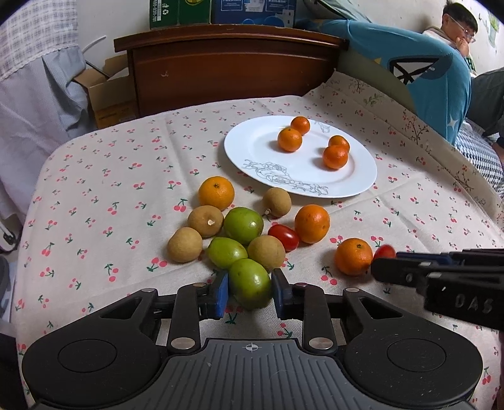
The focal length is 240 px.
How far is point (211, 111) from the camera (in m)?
0.389
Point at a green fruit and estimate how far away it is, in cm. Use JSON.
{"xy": [250, 289], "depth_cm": 13.5}
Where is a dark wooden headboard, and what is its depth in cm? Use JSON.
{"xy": [227, 63], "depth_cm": 39.7}
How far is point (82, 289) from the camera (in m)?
0.152
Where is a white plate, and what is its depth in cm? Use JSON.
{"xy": [252, 148], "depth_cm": 29.9}
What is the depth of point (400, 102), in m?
0.321
